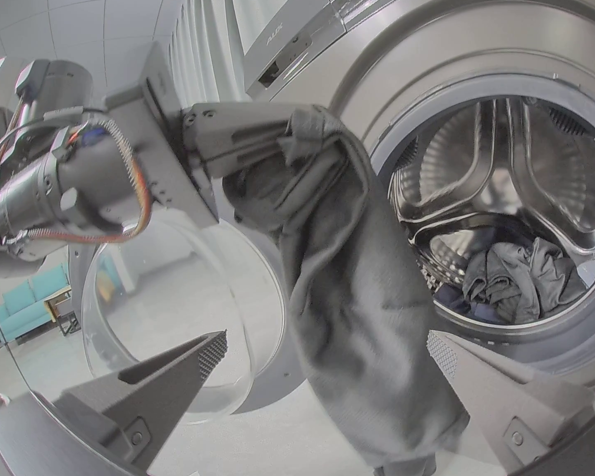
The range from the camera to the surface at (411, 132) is 17.0 cm.
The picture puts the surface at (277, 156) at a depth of 11.8 cm.
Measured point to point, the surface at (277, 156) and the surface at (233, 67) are 142.2 cm apart.
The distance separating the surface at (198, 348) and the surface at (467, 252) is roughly 54.6 cm.
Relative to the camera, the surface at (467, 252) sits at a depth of 41.1 cm.
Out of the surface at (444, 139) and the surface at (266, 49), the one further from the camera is the surface at (444, 139).
